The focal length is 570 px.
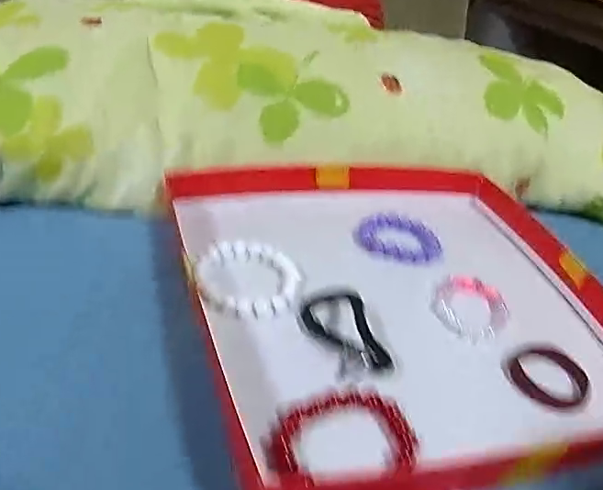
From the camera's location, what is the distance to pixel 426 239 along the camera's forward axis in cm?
39.7

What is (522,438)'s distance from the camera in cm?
25.2

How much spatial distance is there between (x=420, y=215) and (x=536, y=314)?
0.123m

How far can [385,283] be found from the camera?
345 millimetres

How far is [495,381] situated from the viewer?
0.931 ft

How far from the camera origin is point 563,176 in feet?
1.624

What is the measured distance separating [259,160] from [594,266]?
0.974ft

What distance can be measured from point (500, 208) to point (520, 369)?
193mm

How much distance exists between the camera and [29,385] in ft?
0.779

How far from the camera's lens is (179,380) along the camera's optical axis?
0.256 metres

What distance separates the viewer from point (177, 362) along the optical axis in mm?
266

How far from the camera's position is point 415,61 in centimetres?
48.1

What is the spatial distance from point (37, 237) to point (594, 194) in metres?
0.502

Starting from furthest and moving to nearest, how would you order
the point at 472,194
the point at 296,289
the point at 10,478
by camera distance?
the point at 472,194 → the point at 296,289 → the point at 10,478

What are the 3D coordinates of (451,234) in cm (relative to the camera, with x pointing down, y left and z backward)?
(-1.2, -11.2, -41.6)

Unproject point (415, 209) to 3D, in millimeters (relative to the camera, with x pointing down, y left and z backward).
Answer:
(-30, -90, -441)

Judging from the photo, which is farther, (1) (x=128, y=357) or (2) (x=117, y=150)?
(2) (x=117, y=150)

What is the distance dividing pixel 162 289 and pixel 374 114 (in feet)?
0.773

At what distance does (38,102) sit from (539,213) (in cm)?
44.2

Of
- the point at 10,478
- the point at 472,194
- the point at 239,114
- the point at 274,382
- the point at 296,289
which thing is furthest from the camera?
the point at 472,194

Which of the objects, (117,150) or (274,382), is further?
(117,150)

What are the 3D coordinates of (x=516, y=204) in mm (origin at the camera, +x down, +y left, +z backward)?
(-40, -172, -429)

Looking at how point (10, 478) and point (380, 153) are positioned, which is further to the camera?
point (380, 153)
